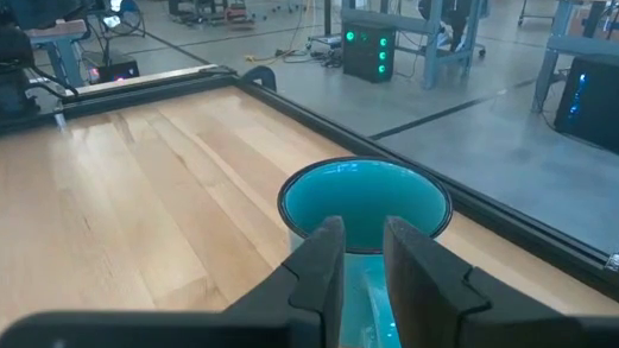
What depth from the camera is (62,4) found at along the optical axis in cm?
47.1

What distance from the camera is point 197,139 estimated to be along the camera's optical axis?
56.7 cm

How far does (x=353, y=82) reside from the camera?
10.582 ft

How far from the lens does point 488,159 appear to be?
2004 millimetres

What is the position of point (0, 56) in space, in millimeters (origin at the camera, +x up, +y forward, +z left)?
(168, 562, 442)

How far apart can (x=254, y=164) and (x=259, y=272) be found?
19.6 cm

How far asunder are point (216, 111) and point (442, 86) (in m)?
2.83

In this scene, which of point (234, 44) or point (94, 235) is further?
point (234, 44)

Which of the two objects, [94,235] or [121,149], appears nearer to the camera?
[94,235]

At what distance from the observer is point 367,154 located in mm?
493

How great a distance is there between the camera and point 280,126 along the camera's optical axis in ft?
1.98

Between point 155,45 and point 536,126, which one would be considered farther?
point 155,45

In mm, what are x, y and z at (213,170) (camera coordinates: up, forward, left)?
(4, 484, 119)

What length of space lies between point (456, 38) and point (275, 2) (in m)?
2.13

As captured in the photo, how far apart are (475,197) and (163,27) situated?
179.85 inches

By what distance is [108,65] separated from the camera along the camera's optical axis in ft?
8.90

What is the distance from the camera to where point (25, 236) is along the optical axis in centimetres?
37.5

